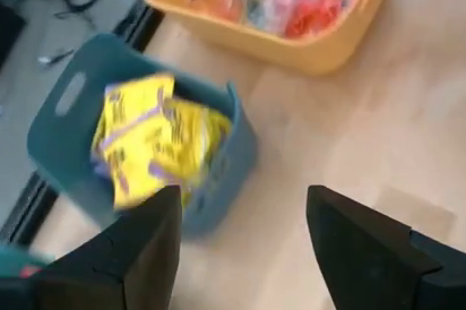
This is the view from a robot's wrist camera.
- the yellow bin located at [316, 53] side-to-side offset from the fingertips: Right by 6.7 centimetres
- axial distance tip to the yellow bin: 18.5 centimetres
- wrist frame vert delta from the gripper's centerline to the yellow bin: Up by 2.4 centimetres
